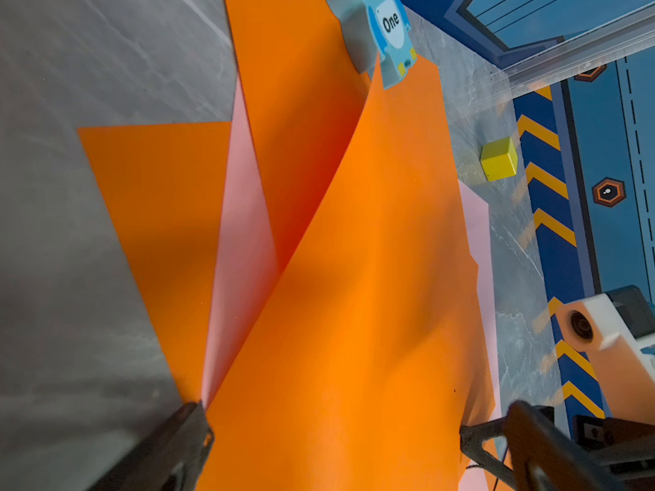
**On which side of the small yellow cube at column 497, row 155, left or right as the camera sees it, should a brace go so it doesn't tip when the gripper pulls it sideways?**
Left

**Which side of the image centre has room free of the small yellow cube at column 497, row 155, left or right?**
Left

